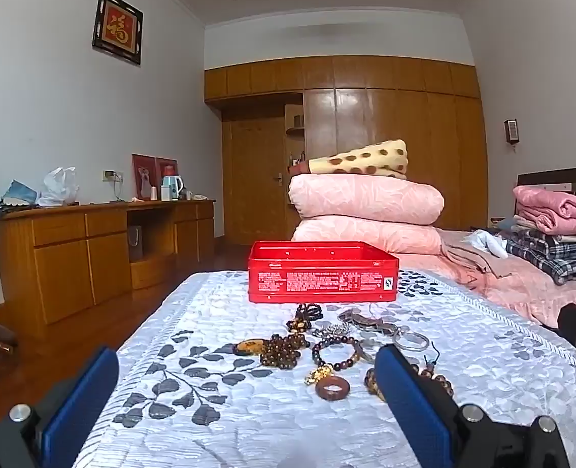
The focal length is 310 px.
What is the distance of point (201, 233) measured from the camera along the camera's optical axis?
297.3 cm

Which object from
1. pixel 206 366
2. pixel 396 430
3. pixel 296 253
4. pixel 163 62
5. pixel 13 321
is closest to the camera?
pixel 396 430

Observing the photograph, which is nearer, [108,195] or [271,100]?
[108,195]

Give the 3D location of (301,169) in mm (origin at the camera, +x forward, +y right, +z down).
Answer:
(1360, 64, -285)

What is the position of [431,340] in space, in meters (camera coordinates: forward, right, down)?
(0.335, 0.178, 0.124)

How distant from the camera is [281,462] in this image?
156 mm

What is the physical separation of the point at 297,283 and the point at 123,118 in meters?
2.664

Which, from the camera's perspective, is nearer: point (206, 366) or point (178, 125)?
point (206, 366)

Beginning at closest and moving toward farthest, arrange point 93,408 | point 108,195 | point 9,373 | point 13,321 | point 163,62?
point 93,408, point 9,373, point 13,321, point 108,195, point 163,62

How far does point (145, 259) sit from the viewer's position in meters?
2.091

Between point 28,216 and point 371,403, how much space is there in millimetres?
1626

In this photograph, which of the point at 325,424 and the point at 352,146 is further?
the point at 352,146

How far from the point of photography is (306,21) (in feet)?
11.822

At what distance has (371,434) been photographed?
0.181 meters

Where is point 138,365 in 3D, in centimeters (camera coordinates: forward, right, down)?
(26.2, -14.5, 12.8)

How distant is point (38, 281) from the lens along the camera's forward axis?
1172 millimetres

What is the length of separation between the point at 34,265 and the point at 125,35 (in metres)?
2.361

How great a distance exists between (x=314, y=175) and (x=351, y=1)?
11.903 ft

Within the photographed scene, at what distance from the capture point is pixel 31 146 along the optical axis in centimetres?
146.2

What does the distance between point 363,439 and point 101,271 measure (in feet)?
6.156

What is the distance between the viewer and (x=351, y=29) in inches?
137.95

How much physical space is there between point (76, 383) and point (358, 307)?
0.438 m

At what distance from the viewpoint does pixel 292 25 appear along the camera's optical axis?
3643 mm
